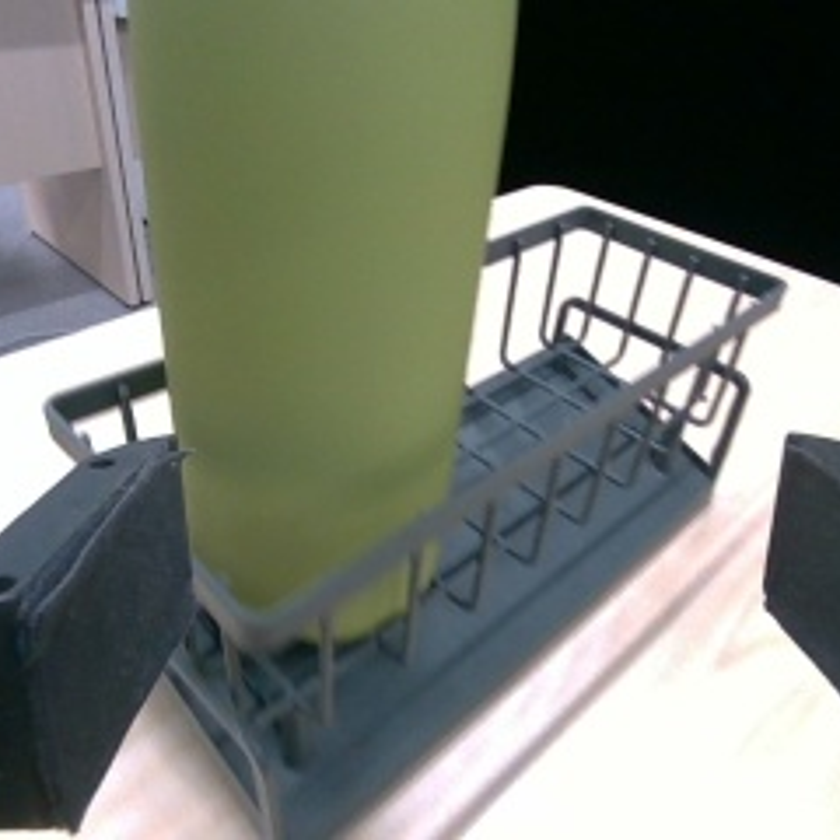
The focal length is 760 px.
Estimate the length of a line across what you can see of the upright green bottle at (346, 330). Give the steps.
Physical span ≈ 6.3 cm
Endpoints: (162, 330), (470, 330)
Apparent span = 470 - 162 = 308 px
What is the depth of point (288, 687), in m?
0.189
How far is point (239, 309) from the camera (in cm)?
14.0
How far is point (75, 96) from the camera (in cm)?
143.9
